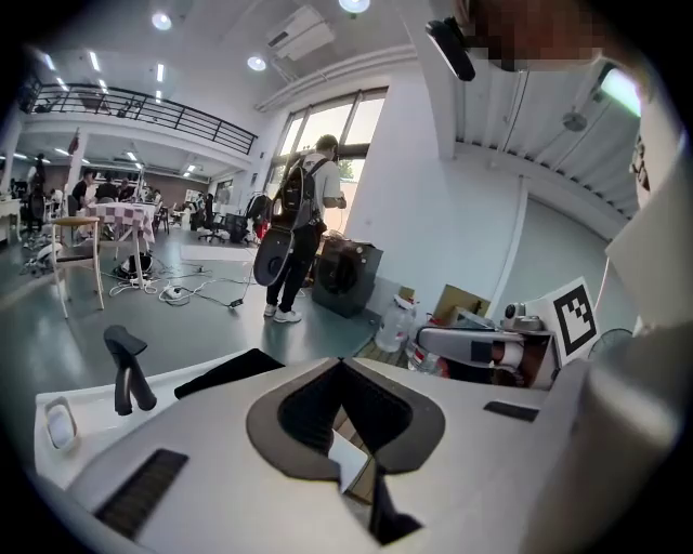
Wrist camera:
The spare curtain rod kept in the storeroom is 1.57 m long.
How far back from the lens is the point at 311,235, in m? A rough figure will do.
1.2 m, roughly.

State how much farther from the camera the point at 448,314 is than the black bag at 227,372. Report lengths in m. A rough figure will do.
1.6 m farther.

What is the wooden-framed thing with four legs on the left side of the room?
A chair

Ranking the point at 439,212 and the point at 266,312 by distance from the camera, which comes out farther?
My answer is the point at 439,212.

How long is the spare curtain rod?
1.57 m

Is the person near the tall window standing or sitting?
Standing

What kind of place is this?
It is a large, bright indoor workspace with white walls and an upper balcony.

